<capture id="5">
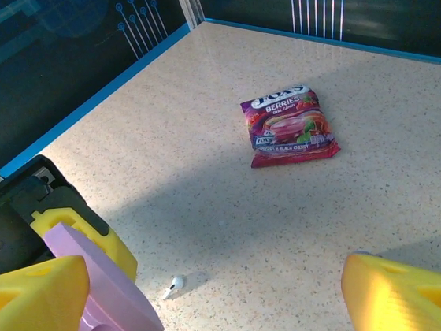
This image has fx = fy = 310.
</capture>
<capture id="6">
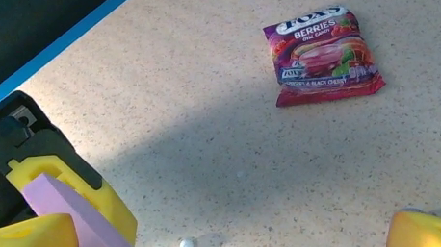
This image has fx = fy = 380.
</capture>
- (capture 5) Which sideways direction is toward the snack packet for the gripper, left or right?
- Right.
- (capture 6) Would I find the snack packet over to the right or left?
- Right.
